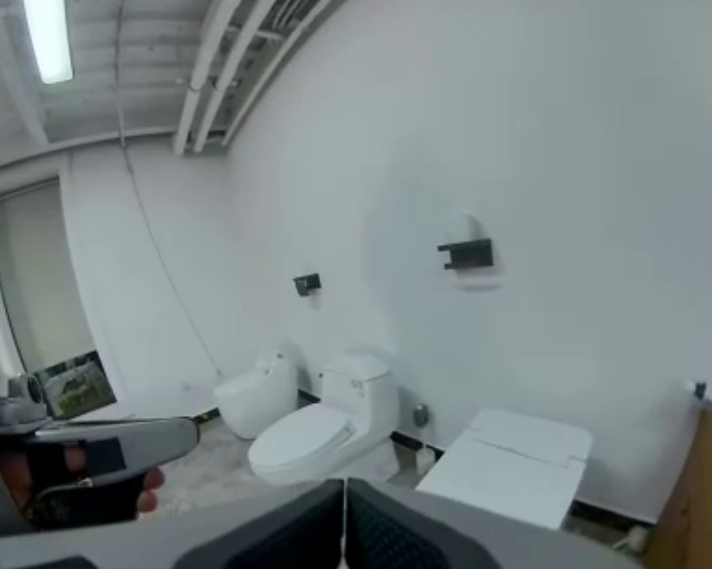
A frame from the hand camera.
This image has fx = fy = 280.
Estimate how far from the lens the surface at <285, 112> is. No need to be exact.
1.78 m
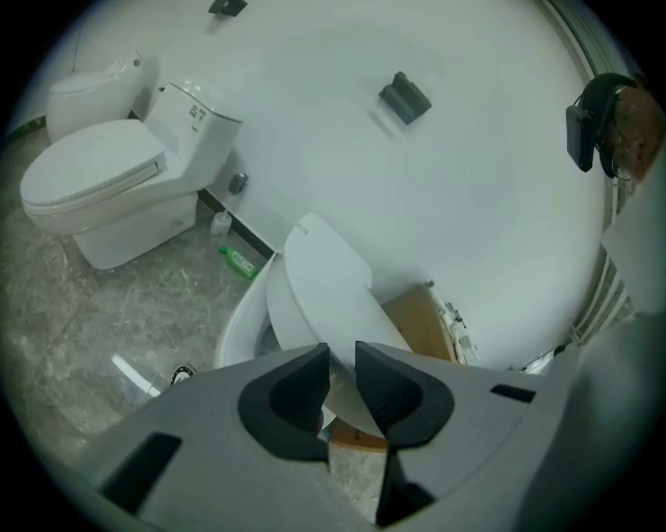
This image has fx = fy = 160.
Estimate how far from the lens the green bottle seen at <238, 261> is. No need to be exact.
0.76 m
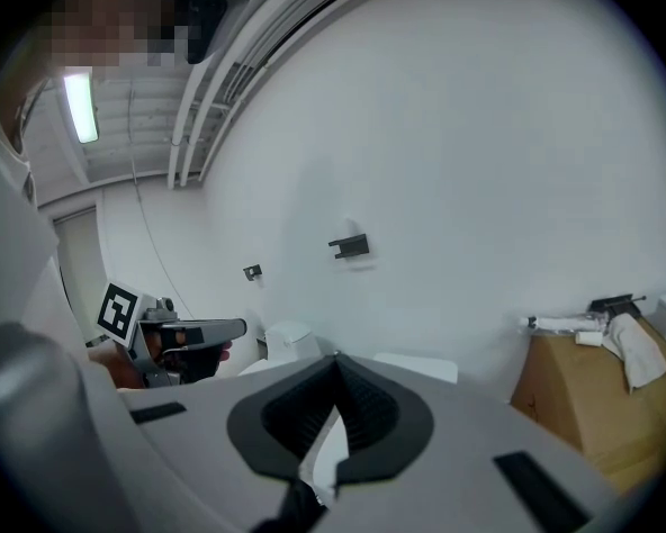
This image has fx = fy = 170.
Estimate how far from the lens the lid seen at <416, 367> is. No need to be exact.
0.64 m
